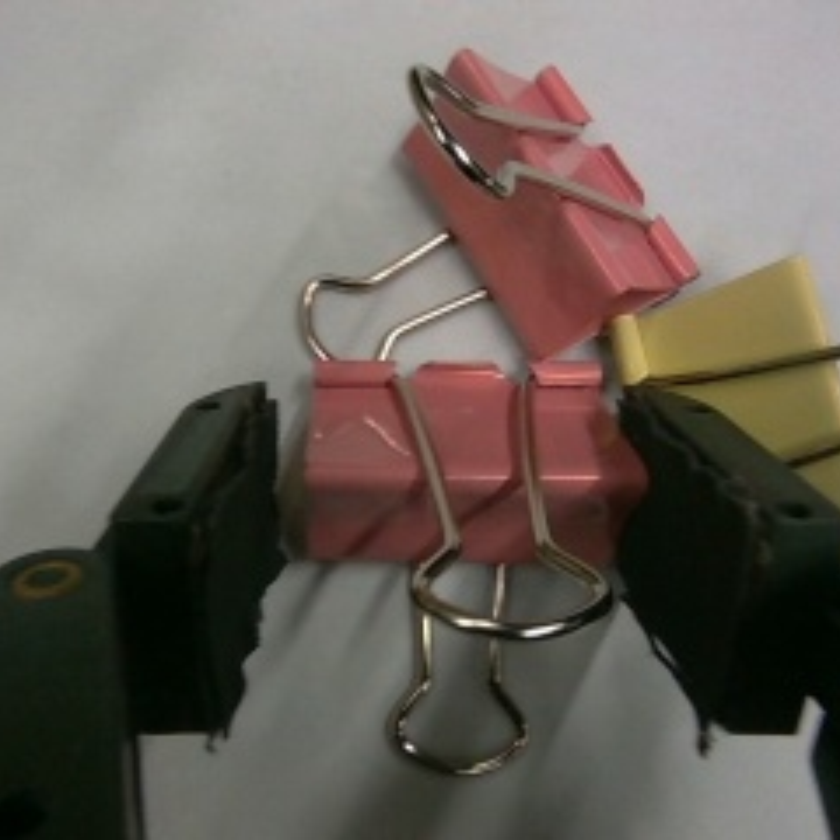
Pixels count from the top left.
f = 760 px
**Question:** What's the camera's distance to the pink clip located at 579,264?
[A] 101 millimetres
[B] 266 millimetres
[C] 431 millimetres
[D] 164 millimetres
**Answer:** A

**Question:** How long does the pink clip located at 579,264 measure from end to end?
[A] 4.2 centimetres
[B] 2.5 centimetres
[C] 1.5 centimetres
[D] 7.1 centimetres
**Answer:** A

